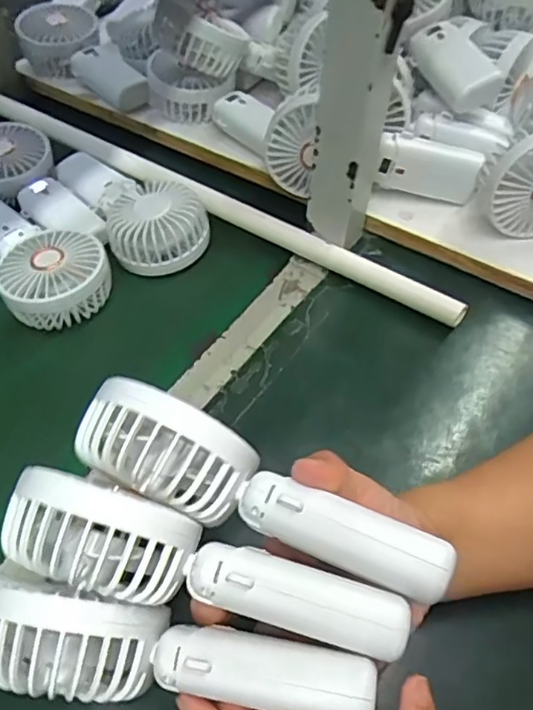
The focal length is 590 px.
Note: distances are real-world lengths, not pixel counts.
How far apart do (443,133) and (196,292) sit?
0.254 m

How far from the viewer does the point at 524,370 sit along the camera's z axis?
0.464 m

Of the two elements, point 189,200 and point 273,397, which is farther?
point 189,200

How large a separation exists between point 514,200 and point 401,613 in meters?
0.361

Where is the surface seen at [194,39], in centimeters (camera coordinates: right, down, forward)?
(-6.3, -27.2, 52.4)

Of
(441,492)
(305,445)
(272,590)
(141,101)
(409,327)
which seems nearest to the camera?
(272,590)

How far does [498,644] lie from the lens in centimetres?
34.2

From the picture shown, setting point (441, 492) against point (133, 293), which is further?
point (133, 293)

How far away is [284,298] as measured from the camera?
0.503 metres

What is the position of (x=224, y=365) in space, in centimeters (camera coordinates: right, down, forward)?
(-3.3, 0.9, 45.6)

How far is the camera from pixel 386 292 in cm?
49.3

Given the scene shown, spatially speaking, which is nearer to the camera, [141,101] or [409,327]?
[409,327]

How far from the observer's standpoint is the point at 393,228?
0.527 metres

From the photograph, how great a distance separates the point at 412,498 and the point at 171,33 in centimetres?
45.9

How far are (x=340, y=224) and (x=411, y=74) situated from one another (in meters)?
0.165

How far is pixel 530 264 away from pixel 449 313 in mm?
87

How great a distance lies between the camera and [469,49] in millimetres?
532

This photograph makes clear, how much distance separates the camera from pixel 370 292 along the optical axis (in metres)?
0.496

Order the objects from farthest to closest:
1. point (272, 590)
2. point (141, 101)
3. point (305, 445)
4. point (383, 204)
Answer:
1. point (141, 101)
2. point (383, 204)
3. point (305, 445)
4. point (272, 590)

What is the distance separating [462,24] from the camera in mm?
555

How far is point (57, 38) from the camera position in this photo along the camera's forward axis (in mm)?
626

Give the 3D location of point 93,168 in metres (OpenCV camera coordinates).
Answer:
(-0.165, -0.176, 0.564)
